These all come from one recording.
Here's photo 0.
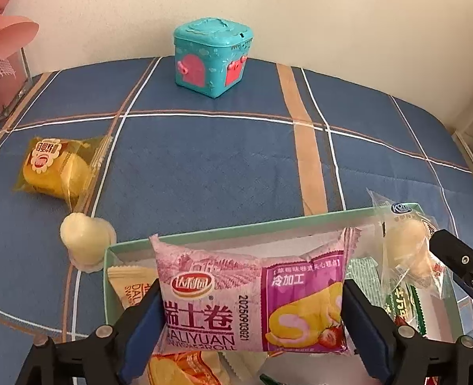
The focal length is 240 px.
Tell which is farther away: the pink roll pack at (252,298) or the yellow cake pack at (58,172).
The yellow cake pack

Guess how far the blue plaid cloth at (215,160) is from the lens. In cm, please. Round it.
About 22 cm

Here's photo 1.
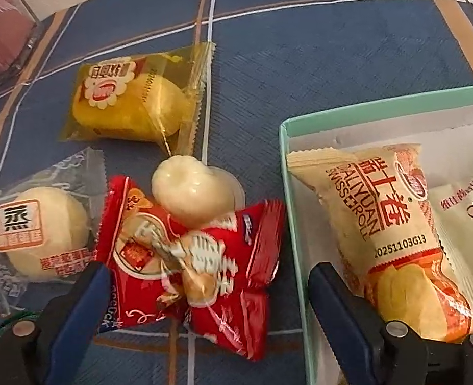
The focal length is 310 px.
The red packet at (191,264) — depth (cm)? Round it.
About 10 cm

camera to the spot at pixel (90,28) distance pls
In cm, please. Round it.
About 28 cm

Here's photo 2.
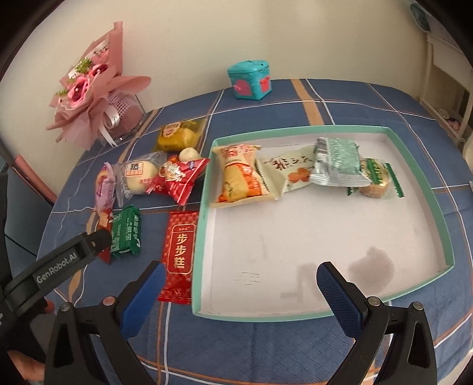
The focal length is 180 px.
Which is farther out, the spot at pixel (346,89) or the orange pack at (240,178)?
The spot at pixel (346,89)

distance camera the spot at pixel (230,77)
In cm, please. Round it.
About 33 cm

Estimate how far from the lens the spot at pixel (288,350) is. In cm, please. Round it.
About 12 cm

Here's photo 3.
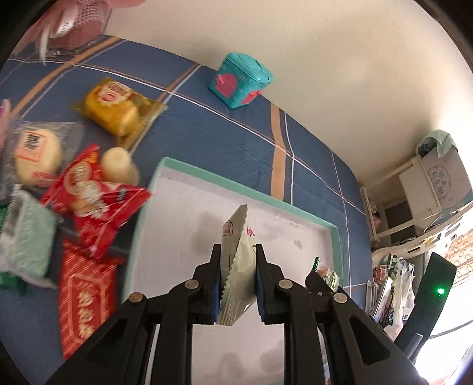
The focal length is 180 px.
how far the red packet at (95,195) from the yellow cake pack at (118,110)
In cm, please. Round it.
About 10 cm

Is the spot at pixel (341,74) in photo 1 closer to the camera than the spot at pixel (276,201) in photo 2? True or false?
True

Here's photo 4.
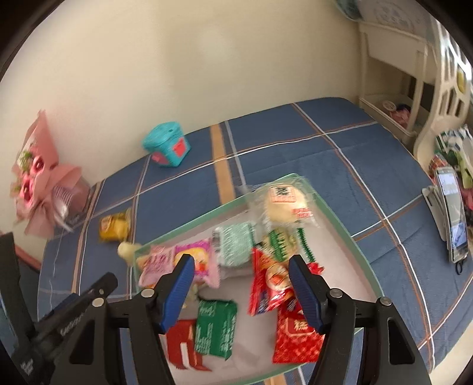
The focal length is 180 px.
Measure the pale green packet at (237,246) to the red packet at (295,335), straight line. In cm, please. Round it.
About 12 cm

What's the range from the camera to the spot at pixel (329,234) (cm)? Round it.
About 22 cm

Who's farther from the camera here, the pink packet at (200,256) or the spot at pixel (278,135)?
The spot at pixel (278,135)

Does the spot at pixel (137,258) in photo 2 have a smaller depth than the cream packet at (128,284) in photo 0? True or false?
False

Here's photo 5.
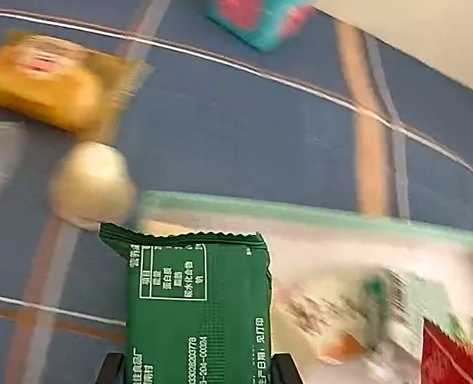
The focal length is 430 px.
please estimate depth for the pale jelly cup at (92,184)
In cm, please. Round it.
About 21 cm

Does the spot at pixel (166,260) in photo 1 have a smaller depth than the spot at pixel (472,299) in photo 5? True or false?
True

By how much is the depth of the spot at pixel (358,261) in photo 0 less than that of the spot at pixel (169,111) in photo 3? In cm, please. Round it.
8 cm

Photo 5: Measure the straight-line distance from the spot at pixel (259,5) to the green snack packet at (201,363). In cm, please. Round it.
About 31 cm

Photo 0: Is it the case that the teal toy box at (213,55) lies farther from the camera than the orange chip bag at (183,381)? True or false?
True

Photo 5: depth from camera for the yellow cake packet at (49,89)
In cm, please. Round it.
About 23 cm

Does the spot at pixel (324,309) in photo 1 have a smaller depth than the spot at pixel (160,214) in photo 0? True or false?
True

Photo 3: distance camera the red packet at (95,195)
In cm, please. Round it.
About 11 cm

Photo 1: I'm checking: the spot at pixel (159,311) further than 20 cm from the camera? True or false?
False

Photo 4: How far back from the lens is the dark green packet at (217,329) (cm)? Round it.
About 17 cm

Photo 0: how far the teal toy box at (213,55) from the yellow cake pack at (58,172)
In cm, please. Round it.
About 19 cm

